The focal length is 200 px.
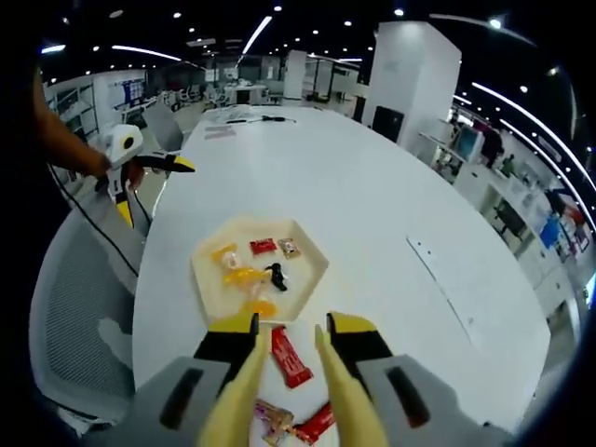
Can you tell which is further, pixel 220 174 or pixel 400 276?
pixel 220 174

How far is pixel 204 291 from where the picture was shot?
0.825ft

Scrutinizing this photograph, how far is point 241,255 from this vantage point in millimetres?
329

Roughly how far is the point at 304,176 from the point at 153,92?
6.605 metres

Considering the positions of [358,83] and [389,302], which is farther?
[358,83]

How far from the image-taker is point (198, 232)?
0.364 m

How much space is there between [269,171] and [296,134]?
42.2cm

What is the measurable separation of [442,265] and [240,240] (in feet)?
1.487

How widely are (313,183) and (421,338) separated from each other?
459mm

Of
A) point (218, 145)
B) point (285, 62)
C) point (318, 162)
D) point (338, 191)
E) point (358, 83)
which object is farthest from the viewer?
point (285, 62)

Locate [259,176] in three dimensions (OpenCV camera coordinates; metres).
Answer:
(-0.100, -0.147, 0.539)

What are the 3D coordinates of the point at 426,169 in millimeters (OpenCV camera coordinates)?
(669, -296, 800)

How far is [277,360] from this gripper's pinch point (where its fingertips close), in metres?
0.151

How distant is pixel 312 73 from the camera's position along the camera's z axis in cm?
476.5

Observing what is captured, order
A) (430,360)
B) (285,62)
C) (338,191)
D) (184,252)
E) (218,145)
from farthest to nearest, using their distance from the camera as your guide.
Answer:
(285,62)
(218,145)
(338,191)
(184,252)
(430,360)

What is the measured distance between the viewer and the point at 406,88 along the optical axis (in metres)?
1.872

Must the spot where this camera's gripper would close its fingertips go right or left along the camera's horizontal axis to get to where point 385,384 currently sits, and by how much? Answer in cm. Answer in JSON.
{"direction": "right", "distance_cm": 2.0}

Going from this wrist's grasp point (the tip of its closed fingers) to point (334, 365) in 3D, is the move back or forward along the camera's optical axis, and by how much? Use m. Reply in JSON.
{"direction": "back", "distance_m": 0.064}

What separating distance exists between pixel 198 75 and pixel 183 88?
65.0 centimetres

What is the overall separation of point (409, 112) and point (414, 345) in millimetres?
2855

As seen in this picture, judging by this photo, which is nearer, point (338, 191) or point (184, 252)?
point (184, 252)

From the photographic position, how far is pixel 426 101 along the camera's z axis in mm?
1866

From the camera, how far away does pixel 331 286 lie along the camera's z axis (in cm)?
31.0

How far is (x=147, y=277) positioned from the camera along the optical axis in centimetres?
27.1

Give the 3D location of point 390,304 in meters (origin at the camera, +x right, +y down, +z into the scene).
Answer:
(0.165, 0.132, 0.288)

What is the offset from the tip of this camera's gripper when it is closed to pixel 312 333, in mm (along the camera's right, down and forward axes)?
(14, 95, 121)

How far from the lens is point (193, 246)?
33.7 centimetres
